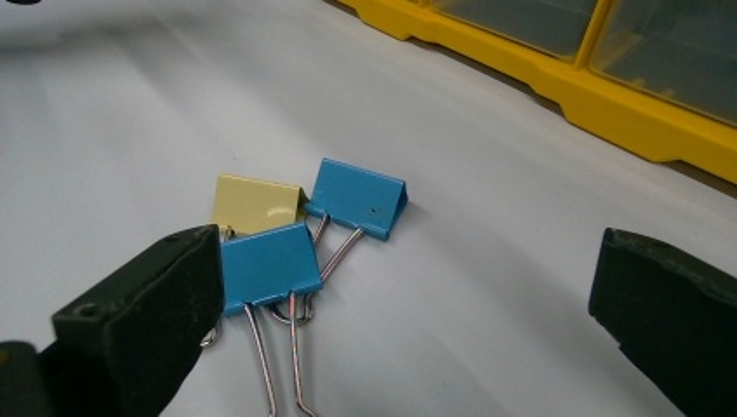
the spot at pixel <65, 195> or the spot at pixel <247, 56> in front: The spot at pixel <65, 195>.
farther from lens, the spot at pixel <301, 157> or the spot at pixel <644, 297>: The spot at pixel <301, 157>.
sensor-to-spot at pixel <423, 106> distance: 23.5 cm.
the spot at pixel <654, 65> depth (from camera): 18.0 cm.
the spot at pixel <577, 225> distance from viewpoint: 16.9 cm.
